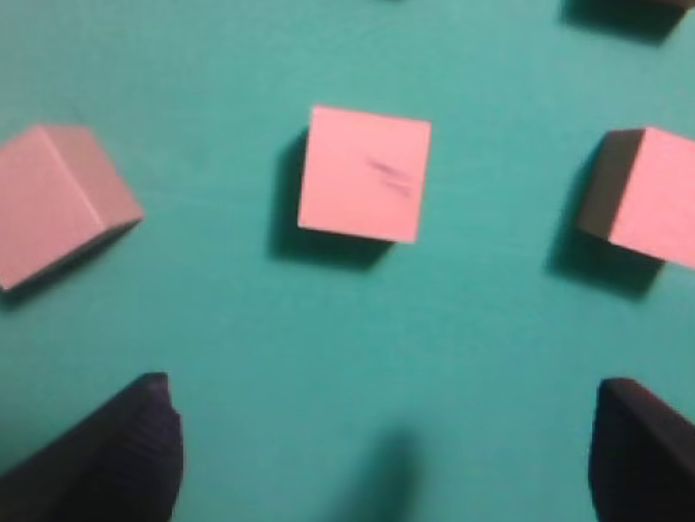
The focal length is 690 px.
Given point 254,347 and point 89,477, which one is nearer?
point 89,477

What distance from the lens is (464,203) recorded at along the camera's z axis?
7.86 inches

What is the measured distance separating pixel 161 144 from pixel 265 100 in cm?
3.2

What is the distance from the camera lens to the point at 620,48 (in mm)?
191

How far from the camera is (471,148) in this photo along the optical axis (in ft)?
0.65

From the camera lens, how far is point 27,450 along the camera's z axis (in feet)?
0.70

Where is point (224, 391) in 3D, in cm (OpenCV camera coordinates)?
(-3.6, 3.8, 21.1)

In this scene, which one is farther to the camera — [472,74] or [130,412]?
[472,74]

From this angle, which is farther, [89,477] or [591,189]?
[591,189]

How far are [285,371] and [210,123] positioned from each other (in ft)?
0.25

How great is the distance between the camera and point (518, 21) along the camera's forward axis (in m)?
0.19

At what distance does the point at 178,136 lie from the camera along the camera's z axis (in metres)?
0.20

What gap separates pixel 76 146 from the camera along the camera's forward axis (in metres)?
0.18

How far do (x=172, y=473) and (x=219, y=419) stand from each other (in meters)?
0.12

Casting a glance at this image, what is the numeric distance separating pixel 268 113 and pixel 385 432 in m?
0.10

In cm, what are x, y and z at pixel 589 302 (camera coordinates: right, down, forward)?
(7.2, 1.2, 20.3)

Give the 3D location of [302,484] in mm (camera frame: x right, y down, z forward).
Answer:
(-13, 67, 216)

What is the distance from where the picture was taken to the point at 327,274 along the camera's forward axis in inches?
8.05

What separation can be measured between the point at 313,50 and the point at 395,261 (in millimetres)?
65

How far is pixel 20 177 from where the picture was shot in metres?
0.17

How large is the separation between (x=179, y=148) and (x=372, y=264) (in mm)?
65
